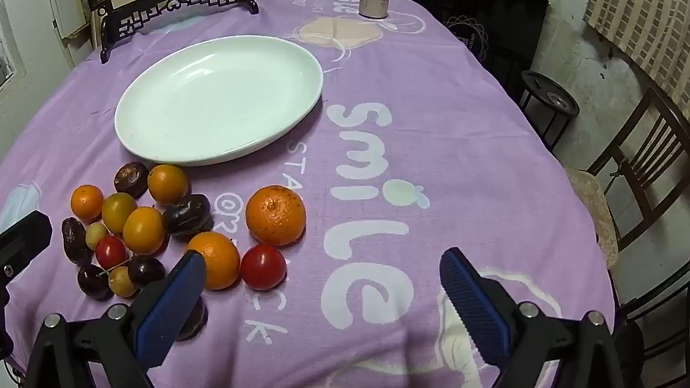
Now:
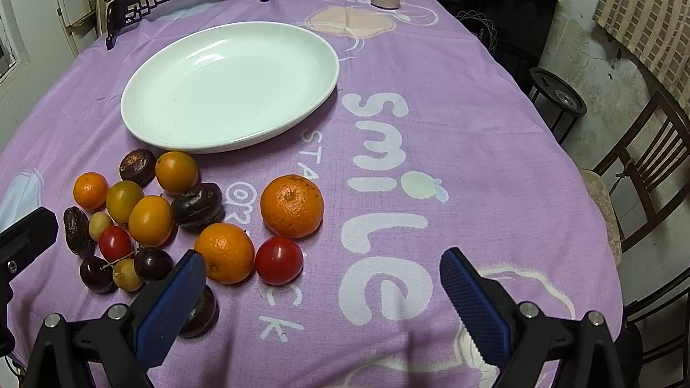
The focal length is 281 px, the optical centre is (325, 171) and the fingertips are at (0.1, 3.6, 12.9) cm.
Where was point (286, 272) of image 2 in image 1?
[270, 278]
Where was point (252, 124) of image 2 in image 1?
[238, 136]
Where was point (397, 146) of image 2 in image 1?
[380, 155]
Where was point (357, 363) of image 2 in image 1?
[337, 365]
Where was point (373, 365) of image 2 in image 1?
[353, 367]
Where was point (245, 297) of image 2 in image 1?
[231, 301]
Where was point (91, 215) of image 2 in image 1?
[88, 226]
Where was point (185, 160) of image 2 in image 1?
[176, 172]
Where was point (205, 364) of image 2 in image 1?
[194, 365]
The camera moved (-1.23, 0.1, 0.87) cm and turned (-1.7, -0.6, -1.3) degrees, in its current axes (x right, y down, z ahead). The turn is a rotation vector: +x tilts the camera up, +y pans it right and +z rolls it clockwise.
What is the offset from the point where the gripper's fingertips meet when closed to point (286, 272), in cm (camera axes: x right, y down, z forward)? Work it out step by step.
Match in image 1: (270, 278)
Lens distortion: too large to triangulate
Estimated depth ≈ 16.6 cm
Right of the camera ≈ -2.4 cm
Down from the camera ≈ 6.3 cm
From the fingertips = (right, down, depth) − fingertips = (-2.4, 6.3, 16.6) − (0.1, 3.6, 12.9) = (-2.5, 2.7, 3.7) cm
Between the fingers? no
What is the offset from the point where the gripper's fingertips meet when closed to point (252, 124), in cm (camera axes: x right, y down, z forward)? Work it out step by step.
Match in image 1: (238, 136)
Lens distortion: small
Without the rotation = (238, 136) rotated by (1.7, 0.6, 1.3) degrees = (242, 126)
Disparity in x = 242 − 252 = -10 px
Pixels from centre = 242 − 325 = -83 px
Depth = (focal length × move right − pixels from centre × move ahead) ÷ disparity = (281 × (-1.23) − (-83) × 0.87) ÷ (-10) = (-345.63 − (-72.21)) ÷ (-10) = -273.42 ÷ (-10) = 27.3 cm
Right of the camera ≈ -7.3 cm
Down from the camera ≈ -4.7 cm
From the fingertips = (right, down, depth) − fingertips = (-7.3, -4.7, 27.3) − (0.1, 3.6, 12.9) = (-7.4, -8.3, 14.4) cm
Between the fingers? no
